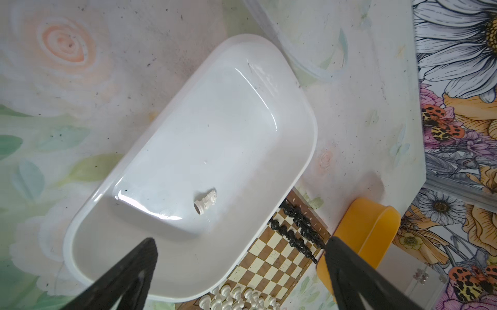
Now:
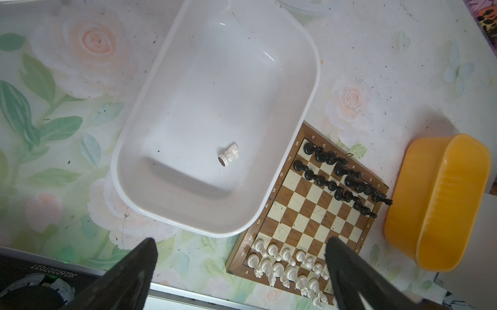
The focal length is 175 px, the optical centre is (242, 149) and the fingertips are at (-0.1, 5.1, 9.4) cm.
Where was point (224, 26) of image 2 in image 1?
[236, 71]
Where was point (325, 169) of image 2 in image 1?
[288, 220]
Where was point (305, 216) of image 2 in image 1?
[261, 259]
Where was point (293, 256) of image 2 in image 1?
[242, 293]
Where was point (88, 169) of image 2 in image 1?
[20, 204]
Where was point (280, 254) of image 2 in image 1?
[231, 294]
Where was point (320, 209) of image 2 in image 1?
[275, 253]
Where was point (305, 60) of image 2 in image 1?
[304, 134]
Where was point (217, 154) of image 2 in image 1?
[193, 200]
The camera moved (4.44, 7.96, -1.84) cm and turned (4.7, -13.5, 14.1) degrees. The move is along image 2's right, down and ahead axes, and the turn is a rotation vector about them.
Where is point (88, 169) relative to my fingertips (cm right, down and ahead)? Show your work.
Same point in image 1: (20, 204)
Lens distortion: small
Without the rotation = (20, 204) rotated by (-4.7, 13.5, -14.1) degrees = (115, 246)
Disparity in y = 246 − 169 = 77 px
Pixels from centre = 246 − 149 = 97 px
Depth = (focal length × move down − pixels from centre × move ahead) ÷ disparity = (175 × 7.96 − 97 × (-1.84)) ÷ 77 = (1393 − (-178.48)) ÷ 77 = 1571.48 ÷ 77 = 20.4 cm
Right of the camera = (x − centre x) × depth ÷ focal length = (88 − 242) × 20.4 ÷ 175 = -18.0 cm
Down from the camera = (y − centre y) × depth ÷ focal length = (169 − 149) × 20.4 ÷ 175 = 2.3 cm
Offset = (right, down, depth) − fingertips = (-18.0, 2.3, 20.4) − (-0.1, 5.1, 9.4) = (-17.9, -2.8, 11.0) cm
Is that point where the fingertips would close? no
